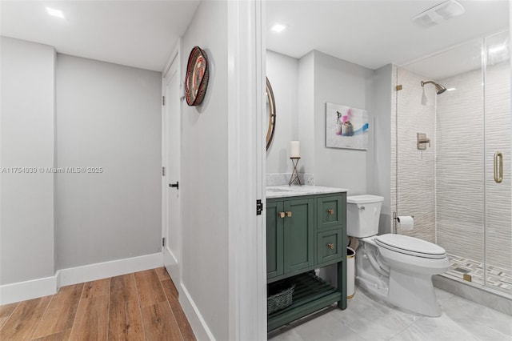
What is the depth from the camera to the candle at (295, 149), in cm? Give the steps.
Edges: (295, 140), (295, 158)
Actual size across the view ≈ 16.5 cm
Size in pixels = 158 − 140 = 18 px
Focal length ≈ 240 px
Depth = focal length × actual size / size in pixels = 240 × 16.5 / 18 = 220.0 cm
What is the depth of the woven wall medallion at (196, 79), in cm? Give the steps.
Edges: (200, 47), (193, 106)
Actual size across the view ≈ 38.5 cm
Size in pixels = √((200 − 193)² + (106 − 47)²) = 59 px
Depth = focal length × actual size / size in pixels = 240 × 38.5 / 59 = 156.6 cm
